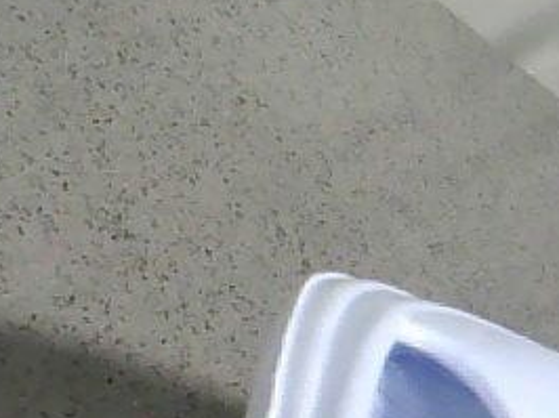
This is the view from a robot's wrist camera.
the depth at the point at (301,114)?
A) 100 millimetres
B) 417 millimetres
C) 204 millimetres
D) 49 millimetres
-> B
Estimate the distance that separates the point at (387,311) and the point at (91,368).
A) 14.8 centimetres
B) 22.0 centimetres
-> A
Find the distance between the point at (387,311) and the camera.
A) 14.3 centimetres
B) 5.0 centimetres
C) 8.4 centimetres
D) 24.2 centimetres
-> A
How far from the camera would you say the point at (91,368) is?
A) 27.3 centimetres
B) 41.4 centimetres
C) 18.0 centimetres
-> A
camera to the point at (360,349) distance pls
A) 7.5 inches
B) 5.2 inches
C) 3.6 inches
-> B
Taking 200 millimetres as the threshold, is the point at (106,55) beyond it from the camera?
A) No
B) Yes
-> B
